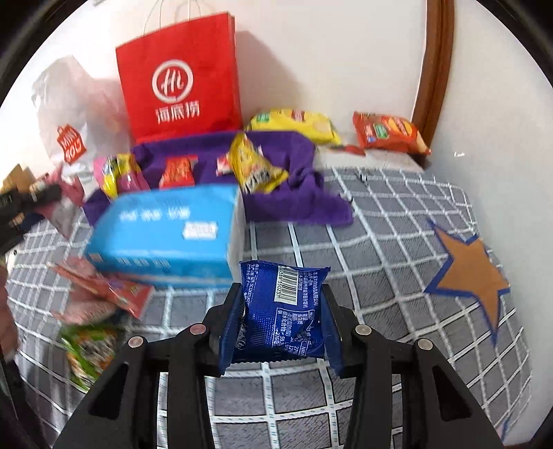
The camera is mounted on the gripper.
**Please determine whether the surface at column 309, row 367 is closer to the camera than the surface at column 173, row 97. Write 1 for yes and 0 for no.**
1

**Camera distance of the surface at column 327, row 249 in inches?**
8.5 inches

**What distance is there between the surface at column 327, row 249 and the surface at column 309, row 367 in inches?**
4.7 inches

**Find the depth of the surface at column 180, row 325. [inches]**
6.2 inches

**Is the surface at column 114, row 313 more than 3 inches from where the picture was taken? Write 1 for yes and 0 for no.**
1

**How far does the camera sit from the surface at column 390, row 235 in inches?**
8.9 inches

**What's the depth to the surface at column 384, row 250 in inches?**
8.3 inches

